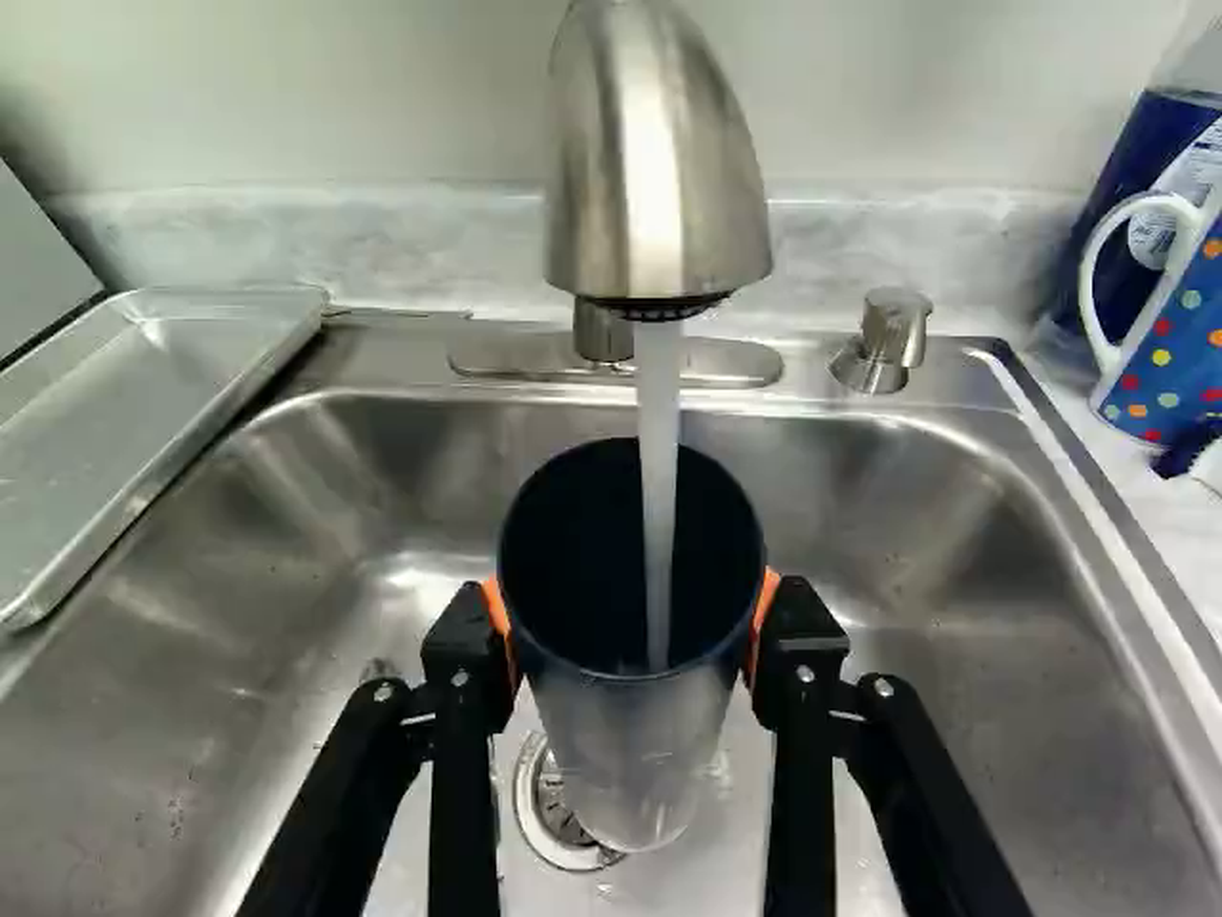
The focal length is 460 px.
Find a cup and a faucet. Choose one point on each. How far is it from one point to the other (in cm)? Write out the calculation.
Cup: pixel (587, 486), depth ≈ 15.2 cm
Faucet: pixel (655, 191), depth ≈ 9.0 cm
Difference across the image ≈ 6.3 cm
Depth difference = 15.2 - 9.0 = 6.2 cm
Total distance = √(difference across the image² + depth difference²) = √(6.3² + 6.2²) = 8.8 cm
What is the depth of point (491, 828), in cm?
9.0
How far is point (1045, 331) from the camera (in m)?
0.347
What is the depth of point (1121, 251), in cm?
25.8
